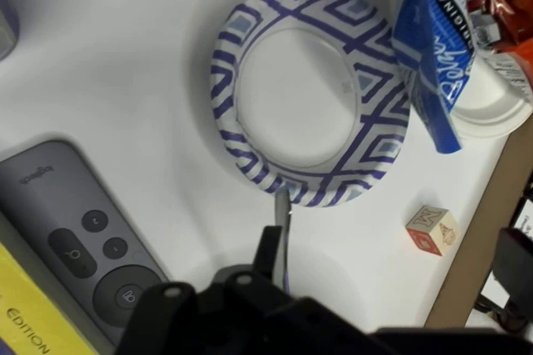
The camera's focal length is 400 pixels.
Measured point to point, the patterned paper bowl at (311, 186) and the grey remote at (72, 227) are 0.143 metres apart.
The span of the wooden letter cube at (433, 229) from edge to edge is 0.041 metres.
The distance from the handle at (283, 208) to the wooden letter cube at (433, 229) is 0.191 metres.
